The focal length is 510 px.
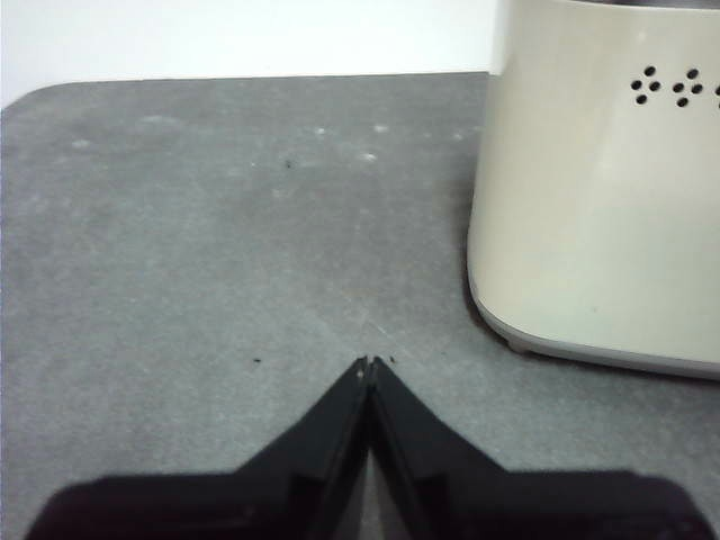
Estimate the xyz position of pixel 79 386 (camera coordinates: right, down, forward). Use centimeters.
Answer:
(-14.6, 5.9, 26.0)

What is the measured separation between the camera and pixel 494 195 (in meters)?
0.237

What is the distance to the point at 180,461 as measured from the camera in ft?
0.736

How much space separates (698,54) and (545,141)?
55mm

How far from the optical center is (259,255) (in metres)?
0.350

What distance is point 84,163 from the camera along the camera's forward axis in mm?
476

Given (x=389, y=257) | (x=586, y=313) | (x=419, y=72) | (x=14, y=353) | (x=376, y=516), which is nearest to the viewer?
(x=376, y=516)

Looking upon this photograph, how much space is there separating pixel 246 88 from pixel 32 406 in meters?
0.499

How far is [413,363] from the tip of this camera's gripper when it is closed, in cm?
14.7

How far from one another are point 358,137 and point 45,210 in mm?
282

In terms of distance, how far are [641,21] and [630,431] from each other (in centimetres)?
17.1

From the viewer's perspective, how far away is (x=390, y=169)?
456mm

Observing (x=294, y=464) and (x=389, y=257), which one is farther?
(x=389, y=257)

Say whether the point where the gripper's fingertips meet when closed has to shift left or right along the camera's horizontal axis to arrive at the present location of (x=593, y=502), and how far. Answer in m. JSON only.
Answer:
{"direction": "right", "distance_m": 0.022}

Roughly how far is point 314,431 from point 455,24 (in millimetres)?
684

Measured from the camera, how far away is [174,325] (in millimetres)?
295

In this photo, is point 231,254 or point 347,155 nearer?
point 231,254

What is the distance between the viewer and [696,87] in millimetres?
170

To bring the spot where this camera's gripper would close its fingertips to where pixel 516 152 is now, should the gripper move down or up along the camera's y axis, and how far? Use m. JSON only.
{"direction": "up", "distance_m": 0.079}

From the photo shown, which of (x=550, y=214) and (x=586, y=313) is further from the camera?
(x=586, y=313)

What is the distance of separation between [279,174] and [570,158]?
11.87 inches

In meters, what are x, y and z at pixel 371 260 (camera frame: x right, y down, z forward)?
(0.002, -0.007, 0.344)

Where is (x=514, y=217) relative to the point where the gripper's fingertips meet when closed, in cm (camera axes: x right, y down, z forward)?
(6.4, -5.3, 10.4)

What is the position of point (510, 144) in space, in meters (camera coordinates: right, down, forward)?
(0.060, -0.053, 0.216)

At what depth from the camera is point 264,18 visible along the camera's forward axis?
25.66 inches

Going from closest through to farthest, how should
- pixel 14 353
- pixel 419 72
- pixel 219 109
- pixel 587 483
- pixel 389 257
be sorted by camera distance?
pixel 587 483 < pixel 14 353 < pixel 389 257 < pixel 219 109 < pixel 419 72

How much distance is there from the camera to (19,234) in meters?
0.377
